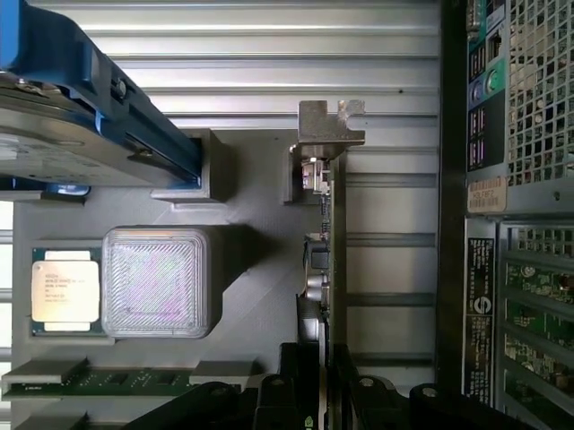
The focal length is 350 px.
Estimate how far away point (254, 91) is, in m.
0.237
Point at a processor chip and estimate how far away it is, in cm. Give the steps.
Pixel: (65, 286)
Edge pixels: (65, 261), (65, 322)
Size in pixels = 322 - 261 = 61 px
Real size ≈ 3.8 cm
Depth = focal length · real size / size in pixels = 350 · 3.8 / 61 = 21.8 cm
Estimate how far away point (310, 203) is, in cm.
22.7
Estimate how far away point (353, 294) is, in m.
0.233
